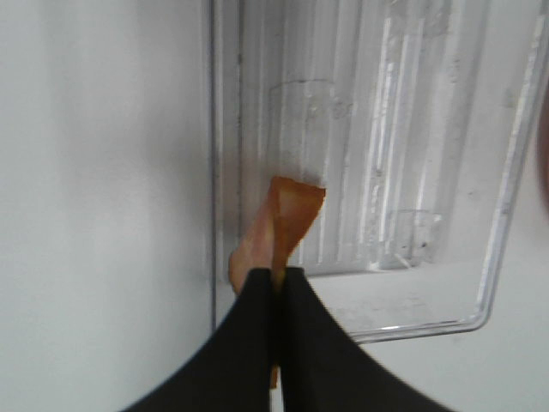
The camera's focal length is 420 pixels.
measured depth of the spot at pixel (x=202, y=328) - 23.3 cm
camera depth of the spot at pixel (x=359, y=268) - 24.2 cm
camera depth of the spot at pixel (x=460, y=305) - 26.5 cm
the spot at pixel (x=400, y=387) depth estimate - 6.5 cm
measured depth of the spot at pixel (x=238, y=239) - 22.1 cm
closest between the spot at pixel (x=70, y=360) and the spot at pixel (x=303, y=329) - the spot at pixel (x=303, y=329)
